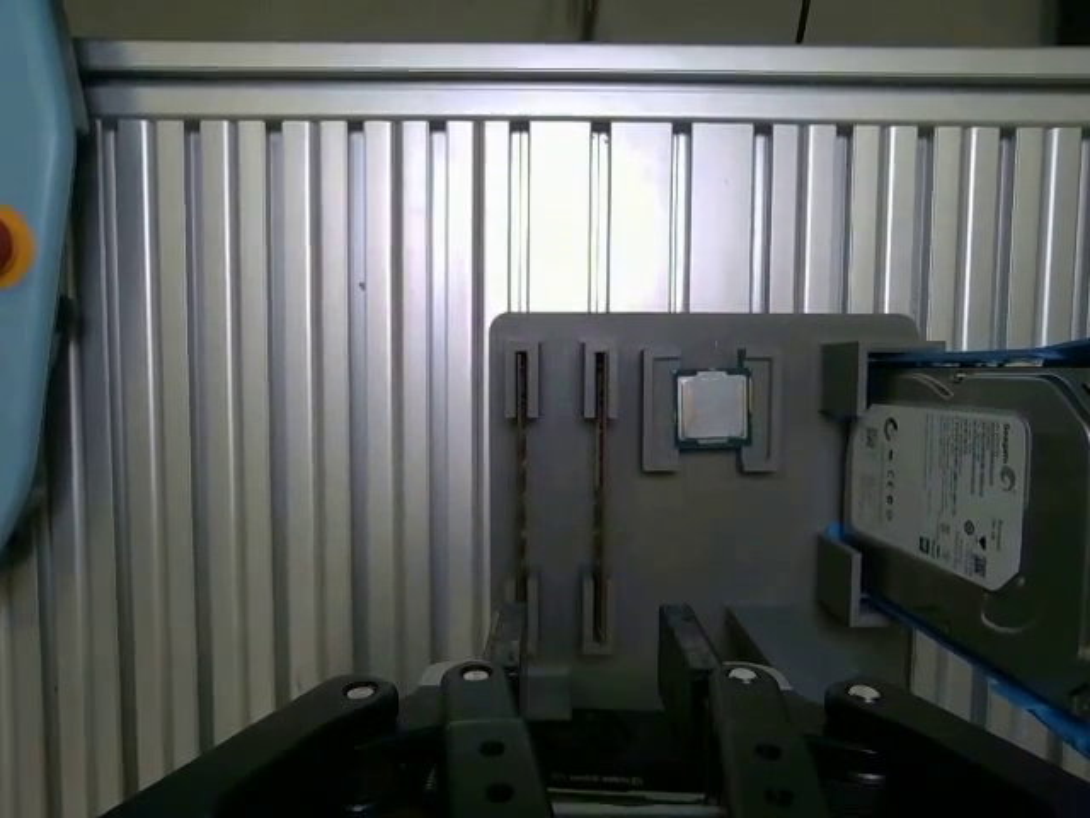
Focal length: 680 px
1. If I poke the right side of the square silver processor chip located at (712,396), as seen in the image, does it move closer to the hard drive?
A: yes B: no
B
2. If someone named the wrong side of the hard drive for the square silver processor chip located at (712,396) from the camera's view, which side would a correction say: left or right?
A: right B: left
B
